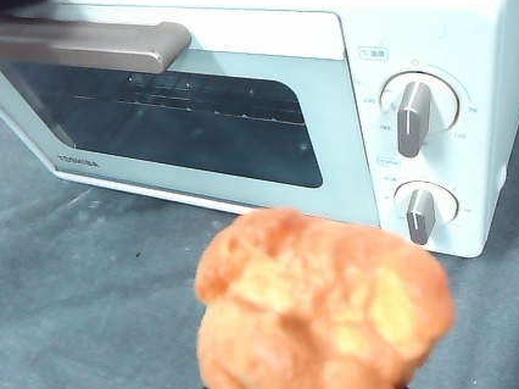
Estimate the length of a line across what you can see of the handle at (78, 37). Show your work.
Real size ≈ 2.4 cm
Edges: (77, 66), (79, 22)
Size in the image = √((79 - 77)² + (66 - 22)²) = 44 px
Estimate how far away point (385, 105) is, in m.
0.27
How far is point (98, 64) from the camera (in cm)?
27.6
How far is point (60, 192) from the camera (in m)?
0.51
